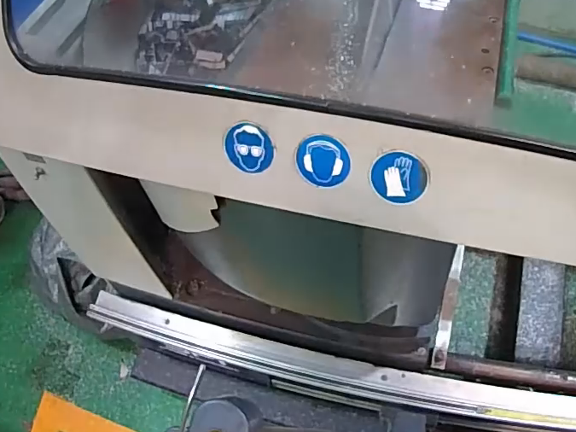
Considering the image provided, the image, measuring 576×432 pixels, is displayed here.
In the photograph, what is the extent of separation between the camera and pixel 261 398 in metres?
1.407

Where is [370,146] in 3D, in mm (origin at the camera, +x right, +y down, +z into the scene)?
(66, -56, 416)

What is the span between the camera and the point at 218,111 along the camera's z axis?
45.2cm

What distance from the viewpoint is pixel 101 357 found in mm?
1771

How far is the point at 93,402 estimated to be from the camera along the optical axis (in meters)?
1.687

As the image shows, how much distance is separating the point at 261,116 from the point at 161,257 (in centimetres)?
85.9

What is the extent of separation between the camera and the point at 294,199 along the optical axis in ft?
1.542

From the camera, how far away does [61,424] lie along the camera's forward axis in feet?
5.450

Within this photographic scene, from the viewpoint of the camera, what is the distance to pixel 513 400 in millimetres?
1004

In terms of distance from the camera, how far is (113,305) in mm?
1279

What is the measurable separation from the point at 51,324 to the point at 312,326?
4.238 feet

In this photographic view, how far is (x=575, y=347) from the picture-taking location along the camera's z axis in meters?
1.509

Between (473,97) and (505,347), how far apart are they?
3.838 feet

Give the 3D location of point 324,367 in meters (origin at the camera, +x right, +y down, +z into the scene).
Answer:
(0.069, 0.329, 1.115)

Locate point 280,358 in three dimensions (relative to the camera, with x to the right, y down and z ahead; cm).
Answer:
(-2.5, 31.7, 115.6)
